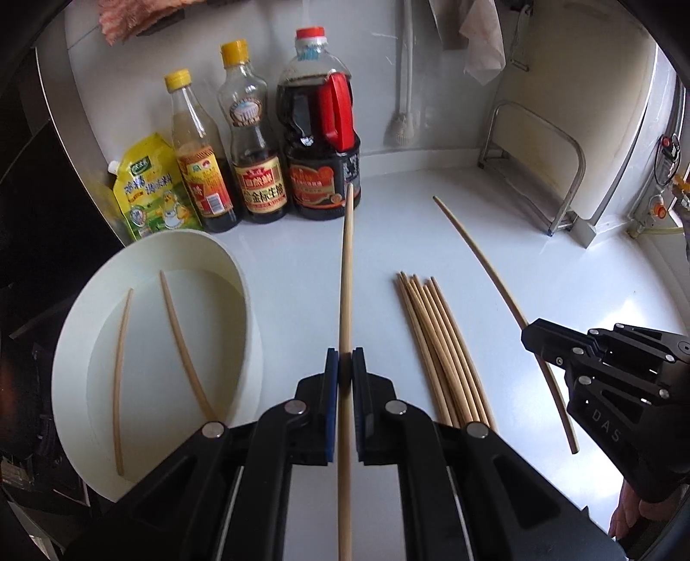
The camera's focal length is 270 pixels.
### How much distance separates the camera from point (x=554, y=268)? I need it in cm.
30.3 centimeters

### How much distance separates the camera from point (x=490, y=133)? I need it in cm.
39.2 centimeters

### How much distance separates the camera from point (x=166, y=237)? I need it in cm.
25.8 centimeters

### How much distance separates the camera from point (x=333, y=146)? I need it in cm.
28.4 centimeters

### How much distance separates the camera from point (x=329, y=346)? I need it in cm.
25.8 centimeters

